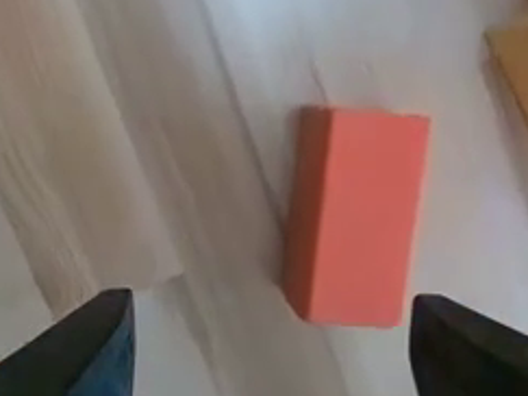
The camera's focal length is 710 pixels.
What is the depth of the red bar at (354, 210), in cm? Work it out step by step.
Physical size ≈ 6.0 cm
Opposite edges: (341, 325), (366, 109)
Size in pixels = √((366 - 341)² + (325 - 109)²) = 217 px
Depth = focal length · physical size / size in pixels = 710 · 6.0 / 217 = 19.6 cm
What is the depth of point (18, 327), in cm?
22.0
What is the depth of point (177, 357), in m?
0.227
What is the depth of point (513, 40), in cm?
20.8
